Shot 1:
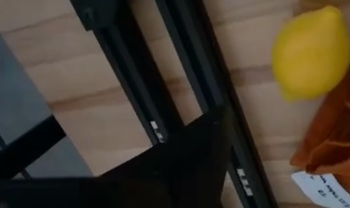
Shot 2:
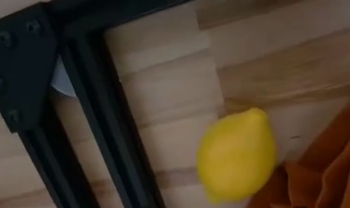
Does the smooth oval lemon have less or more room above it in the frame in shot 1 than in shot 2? less
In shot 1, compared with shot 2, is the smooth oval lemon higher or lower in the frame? higher
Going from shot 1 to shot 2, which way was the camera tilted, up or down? up
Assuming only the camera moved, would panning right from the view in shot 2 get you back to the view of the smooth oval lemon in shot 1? no
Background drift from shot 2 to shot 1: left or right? right
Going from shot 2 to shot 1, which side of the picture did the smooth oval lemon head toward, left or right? right
